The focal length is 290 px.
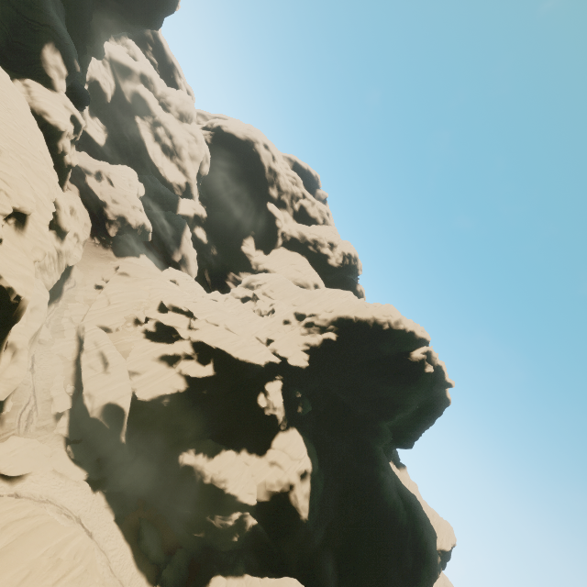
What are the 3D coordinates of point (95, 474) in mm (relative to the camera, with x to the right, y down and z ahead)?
(-20024, 18352, 29734)

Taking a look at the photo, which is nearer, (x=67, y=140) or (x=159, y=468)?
(x=159, y=468)

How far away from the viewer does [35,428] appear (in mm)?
26781

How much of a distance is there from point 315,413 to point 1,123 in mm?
46563

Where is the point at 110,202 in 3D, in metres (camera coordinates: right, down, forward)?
(-31.87, -15.90, 51.12)

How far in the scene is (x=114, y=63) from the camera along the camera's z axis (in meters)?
69.6

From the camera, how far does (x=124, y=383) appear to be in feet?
107

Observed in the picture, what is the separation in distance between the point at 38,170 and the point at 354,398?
47.3m

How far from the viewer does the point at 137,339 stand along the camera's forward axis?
125ft

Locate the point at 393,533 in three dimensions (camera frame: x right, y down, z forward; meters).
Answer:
(15.05, 36.26, 44.38)

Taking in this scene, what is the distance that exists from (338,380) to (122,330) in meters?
32.2

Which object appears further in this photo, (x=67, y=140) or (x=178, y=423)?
(x=67, y=140)

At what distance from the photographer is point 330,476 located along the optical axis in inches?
1652

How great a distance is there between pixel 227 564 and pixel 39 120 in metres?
51.3

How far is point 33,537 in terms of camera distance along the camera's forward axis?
56.6ft

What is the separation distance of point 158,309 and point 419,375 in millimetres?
40166

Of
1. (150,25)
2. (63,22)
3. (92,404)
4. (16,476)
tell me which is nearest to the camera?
(16,476)

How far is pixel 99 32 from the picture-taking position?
48.2 meters

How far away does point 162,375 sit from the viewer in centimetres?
3497

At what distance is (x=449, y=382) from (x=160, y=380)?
45440 mm

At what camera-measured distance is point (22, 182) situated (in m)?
21.4

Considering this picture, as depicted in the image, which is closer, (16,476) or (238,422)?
(16,476)

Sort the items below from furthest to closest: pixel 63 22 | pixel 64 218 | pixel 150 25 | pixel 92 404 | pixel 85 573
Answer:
pixel 150 25
pixel 63 22
pixel 64 218
pixel 92 404
pixel 85 573
